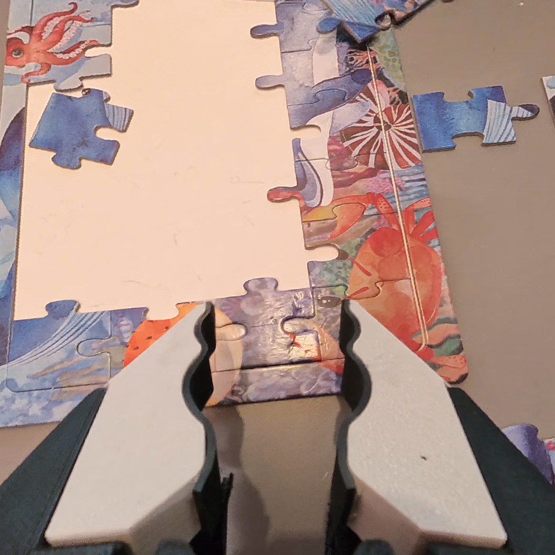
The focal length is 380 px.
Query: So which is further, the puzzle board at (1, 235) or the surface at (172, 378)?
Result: The puzzle board at (1, 235).
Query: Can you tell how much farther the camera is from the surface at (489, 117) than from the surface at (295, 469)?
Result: 6.8 cm.
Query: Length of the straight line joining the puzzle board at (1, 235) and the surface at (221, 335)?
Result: 12.3 cm.
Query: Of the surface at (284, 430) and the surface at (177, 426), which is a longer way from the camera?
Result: The surface at (284, 430).
